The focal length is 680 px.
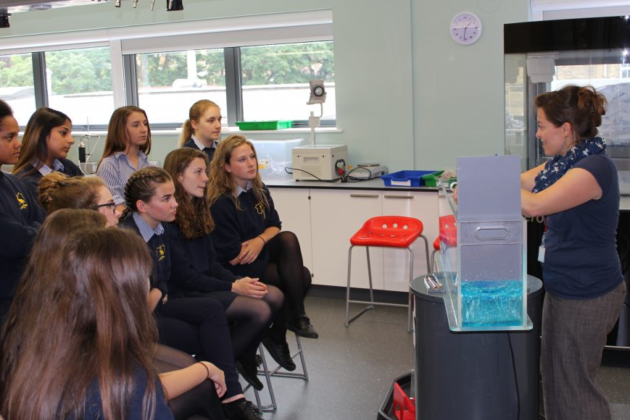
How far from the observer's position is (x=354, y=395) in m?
3.49

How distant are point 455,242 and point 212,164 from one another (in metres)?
1.79

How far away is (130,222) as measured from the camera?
2.82 meters

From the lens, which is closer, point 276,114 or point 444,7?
point 444,7

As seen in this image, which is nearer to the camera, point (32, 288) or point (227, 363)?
point (32, 288)

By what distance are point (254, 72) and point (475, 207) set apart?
420 cm

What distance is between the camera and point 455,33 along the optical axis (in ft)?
16.0

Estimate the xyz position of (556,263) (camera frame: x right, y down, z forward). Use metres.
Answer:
(0.87, 0.19, 2.45)

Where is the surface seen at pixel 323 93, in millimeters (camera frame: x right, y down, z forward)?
(65, -877, 5133)

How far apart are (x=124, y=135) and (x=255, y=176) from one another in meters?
0.78

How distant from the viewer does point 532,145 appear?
13.0ft

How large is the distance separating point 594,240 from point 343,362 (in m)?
1.90

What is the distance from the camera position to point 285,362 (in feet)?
12.1

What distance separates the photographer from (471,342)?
93.3 inches

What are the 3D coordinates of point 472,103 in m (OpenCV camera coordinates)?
(1.13, -0.76, 4.90)

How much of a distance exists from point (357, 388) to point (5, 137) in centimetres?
208

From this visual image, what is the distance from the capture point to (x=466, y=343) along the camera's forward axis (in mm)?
2369

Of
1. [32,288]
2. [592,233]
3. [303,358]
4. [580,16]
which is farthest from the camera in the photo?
[580,16]

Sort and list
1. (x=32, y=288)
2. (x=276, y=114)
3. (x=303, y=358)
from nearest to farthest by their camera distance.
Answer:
(x=32, y=288) < (x=303, y=358) < (x=276, y=114)

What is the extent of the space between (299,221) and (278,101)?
131cm

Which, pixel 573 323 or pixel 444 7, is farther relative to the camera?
pixel 444 7

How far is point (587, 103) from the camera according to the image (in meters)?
2.36

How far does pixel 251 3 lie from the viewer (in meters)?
5.56
